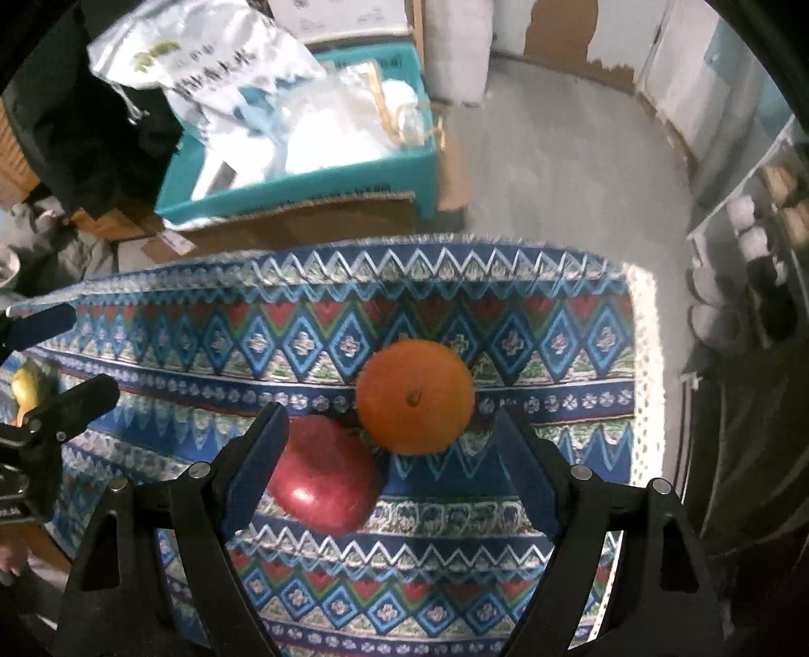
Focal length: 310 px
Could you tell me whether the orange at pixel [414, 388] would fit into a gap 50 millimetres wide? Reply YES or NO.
NO
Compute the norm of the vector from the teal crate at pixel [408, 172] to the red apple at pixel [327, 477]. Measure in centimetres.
approx 27.6 centimetres
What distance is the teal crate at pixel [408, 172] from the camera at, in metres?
It's 0.285 metres away.
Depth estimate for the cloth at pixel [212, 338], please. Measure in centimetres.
Roughly 21.8 centimetres.
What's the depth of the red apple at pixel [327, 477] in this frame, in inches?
Maybe 5.5 inches.
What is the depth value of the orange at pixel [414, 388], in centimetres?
Roughly 15.0 centimetres from the viewpoint.
